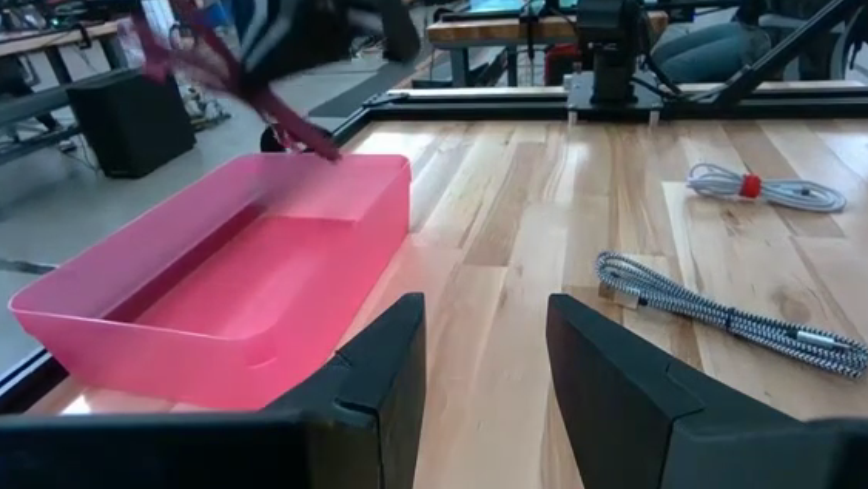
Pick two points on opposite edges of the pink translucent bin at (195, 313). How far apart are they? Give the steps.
True size ≈ 26.9 cm
Edges: (87, 382), (409, 181)
Size in the image = √((409 − 87)² + (382 − 181)²) = 380 px
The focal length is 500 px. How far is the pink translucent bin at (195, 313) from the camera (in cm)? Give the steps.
Depth = focal length × true size ÷ size in the image = 500 × 26.9 ÷ 380 = 35.4 cm
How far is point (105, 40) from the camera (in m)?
3.346
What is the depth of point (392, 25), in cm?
34.2
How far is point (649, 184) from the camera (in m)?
0.500
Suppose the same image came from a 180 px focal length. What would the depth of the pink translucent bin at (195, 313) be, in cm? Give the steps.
Depth = focal length × true size ÷ size in the image = 180 × 26.9 ÷ 380 = 12.7 cm
